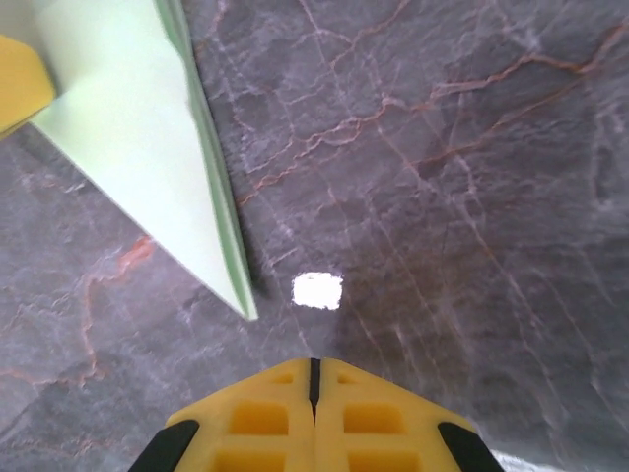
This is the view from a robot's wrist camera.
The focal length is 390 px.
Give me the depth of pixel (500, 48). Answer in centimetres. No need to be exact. Looks like 7 cm.
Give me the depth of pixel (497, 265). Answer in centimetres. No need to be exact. Looks like 8 cm.
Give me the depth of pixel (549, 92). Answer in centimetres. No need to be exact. Looks like 6 cm.
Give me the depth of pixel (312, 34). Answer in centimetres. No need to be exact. Looks like 8 cm.
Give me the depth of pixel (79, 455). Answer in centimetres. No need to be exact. Looks like 19 cm.
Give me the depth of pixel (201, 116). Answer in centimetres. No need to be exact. Looks like 9 cm.
